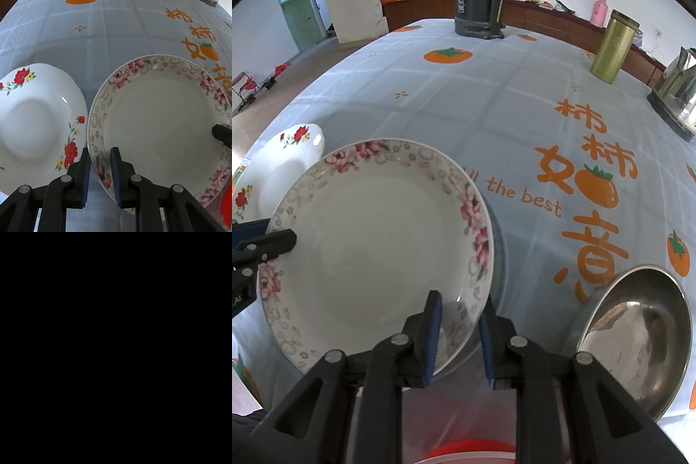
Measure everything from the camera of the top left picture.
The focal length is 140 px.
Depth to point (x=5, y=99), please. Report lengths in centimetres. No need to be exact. Roughly 16 centimetres
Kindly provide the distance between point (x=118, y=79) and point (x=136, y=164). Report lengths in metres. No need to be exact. Roughly 0.09 metres
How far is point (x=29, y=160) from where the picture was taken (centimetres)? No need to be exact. Roughly 15 centimetres
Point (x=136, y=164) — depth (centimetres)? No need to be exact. Roughly 13 centimetres
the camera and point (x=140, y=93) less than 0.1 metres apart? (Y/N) N
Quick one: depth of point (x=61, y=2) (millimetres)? Roughly 261 millimetres
